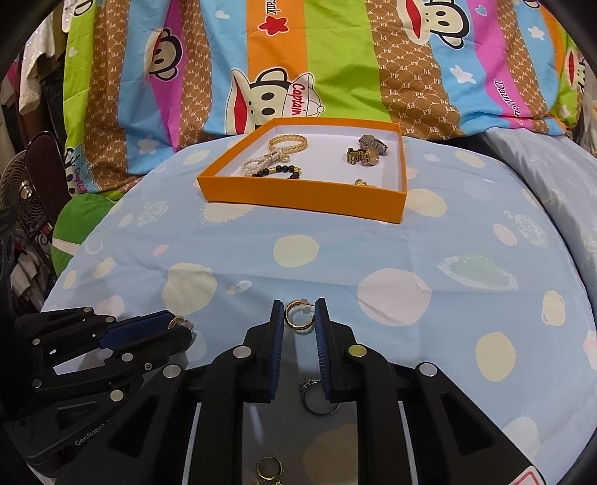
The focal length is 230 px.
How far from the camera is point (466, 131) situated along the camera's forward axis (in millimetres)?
299

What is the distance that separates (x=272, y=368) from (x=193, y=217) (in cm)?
20.2

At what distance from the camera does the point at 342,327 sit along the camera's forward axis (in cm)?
9.6

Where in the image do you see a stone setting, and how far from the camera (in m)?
(317, 397), 0.104 m

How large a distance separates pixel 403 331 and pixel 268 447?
0.329ft

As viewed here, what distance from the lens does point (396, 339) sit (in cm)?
11.9

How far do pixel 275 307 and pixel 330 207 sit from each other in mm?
110

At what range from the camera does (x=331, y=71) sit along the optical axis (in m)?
0.362

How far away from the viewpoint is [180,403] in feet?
0.178

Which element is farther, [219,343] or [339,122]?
[339,122]

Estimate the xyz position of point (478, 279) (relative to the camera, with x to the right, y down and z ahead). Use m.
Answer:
(0.132, 0.021, 0.132)

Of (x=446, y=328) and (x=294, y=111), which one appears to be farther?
(x=294, y=111)

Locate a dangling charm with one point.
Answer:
(269, 471)

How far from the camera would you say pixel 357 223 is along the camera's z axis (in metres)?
0.187

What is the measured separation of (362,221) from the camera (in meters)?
0.187

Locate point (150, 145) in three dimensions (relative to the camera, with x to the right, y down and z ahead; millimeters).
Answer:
(-416, -293, 495)

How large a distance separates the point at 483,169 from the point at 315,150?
24.8cm

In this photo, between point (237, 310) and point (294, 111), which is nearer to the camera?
point (237, 310)

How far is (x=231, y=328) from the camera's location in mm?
138
